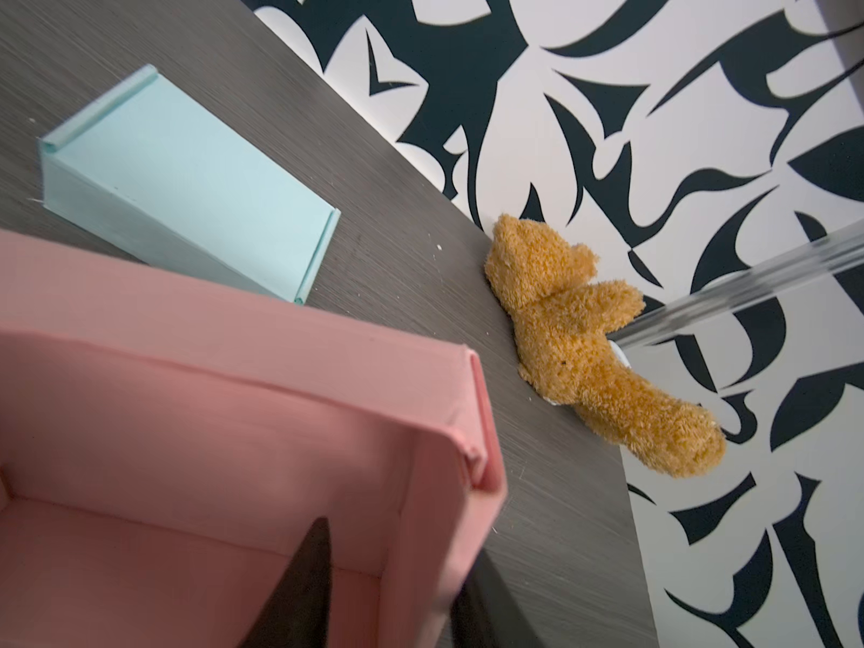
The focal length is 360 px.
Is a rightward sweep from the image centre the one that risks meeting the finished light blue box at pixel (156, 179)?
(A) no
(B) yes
(A)
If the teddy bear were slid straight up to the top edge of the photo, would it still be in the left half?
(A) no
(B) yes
(A)
